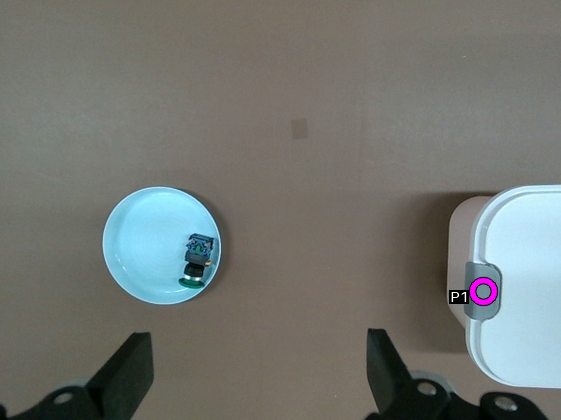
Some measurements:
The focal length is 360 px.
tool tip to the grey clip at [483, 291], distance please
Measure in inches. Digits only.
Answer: 13.4
